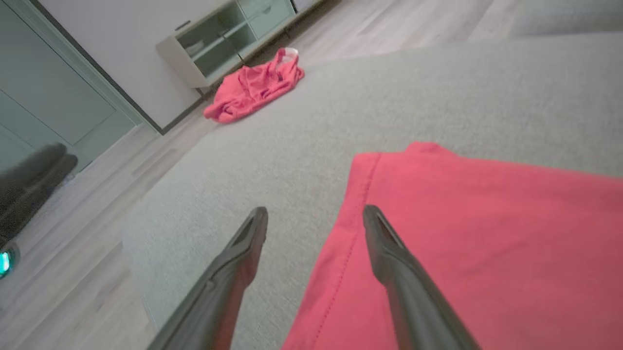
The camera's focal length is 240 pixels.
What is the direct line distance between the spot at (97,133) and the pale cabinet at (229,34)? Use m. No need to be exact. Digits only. 1.8
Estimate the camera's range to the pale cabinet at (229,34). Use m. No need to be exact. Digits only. 1.8
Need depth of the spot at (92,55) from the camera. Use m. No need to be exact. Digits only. 1.5
